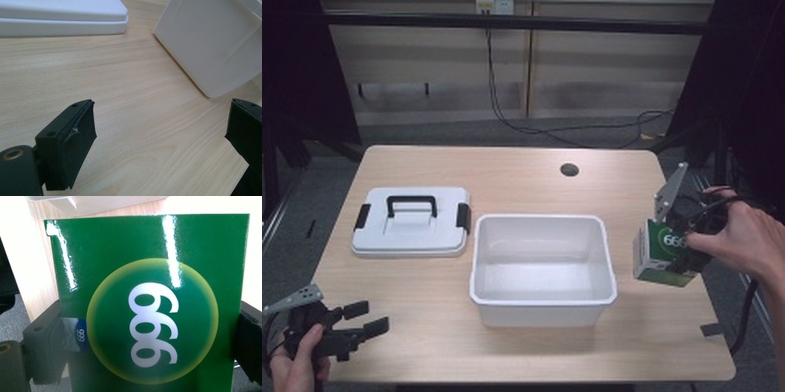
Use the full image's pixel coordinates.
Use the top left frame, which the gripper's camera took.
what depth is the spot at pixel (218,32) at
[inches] 10.0 in
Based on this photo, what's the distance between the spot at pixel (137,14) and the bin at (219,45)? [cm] 20.6 cm
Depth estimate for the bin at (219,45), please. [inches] 10.1 in
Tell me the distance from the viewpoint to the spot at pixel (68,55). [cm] 24.0 cm
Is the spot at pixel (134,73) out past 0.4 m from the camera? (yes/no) no
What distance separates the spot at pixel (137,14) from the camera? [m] 0.390 m
